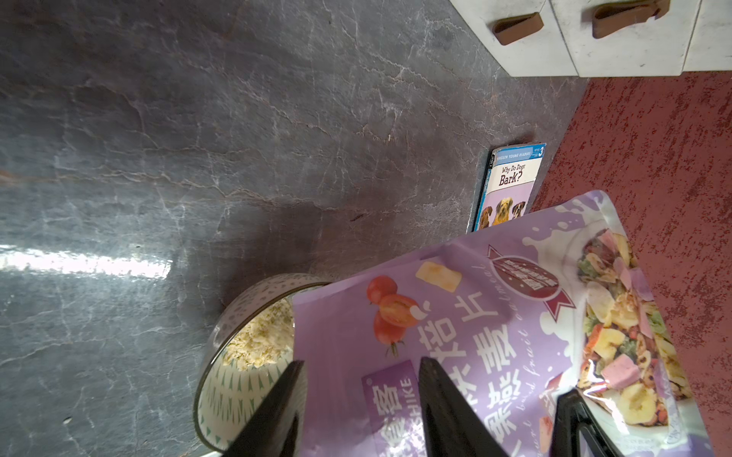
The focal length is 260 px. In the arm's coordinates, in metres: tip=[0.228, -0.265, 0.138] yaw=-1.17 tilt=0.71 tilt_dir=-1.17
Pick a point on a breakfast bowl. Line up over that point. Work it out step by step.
Breakfast bowl: pixel (222, 336)
Spot straight below the gripper: (244, 238)
Gap right in the image ≈ -0.033 m
Gap up in the image ≈ -0.020 m
Image right, in the arm's axes = (cos(yaw), sin(yaw)) = (cos(-1.17), sin(-1.17)) = (0.390, -0.921)
Image up, in the arm's axes = (-sin(yaw), cos(yaw)) = (0.921, 0.390)
Move = gap right × image right + gap up × image up = -0.033 × (0.390, -0.921) + (-0.020) × (0.921, 0.390) = (-0.031, 0.023) m
Target = tip + move = (0.228, -0.265) + (-0.031, 0.023) = (0.197, -0.242) m
Length of the move = √((-0.031)² + 0.023²) = 0.039 m
Lined up already (within 0.02 m)? 0.039 ≥ 0.02, so no
